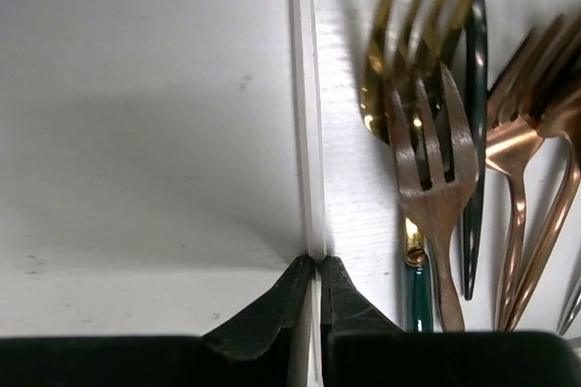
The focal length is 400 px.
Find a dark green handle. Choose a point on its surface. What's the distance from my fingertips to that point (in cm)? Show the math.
Where the fingertips would meet: pixel (315, 263), depth ≈ 14.9 cm
Dark green handle: pixel (417, 275), depth ≈ 16.1 cm
Forward = object depth - fingertip depth = 16.1 - 14.9 = 1.2 cm
Right of the fingertips ≈ 4.1 cm
Down from the fingertips ≈ 0.6 cm
Straight-line distance = sqrt(forward^2 + right^2 + down^2) = sqrt(1.2^2 + 4.1^2 + 0.6^2) = 4.3 cm
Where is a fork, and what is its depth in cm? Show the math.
Position in the image: (436, 206)
Opposite edges: (401, 204), (472, 193)
Apparent size = sqrt((472 - 401)^2 + (204 - 193)^2) = 72 px
Real size ≈ 2.2 cm
Distance from the camera = focal length * real size / apparent size = 400 * 2.2 / 72 = 12.2 cm
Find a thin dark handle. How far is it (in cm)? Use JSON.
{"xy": [476, 24], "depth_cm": 9.6}
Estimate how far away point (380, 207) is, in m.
0.138
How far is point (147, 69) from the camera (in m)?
0.087
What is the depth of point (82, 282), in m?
0.128
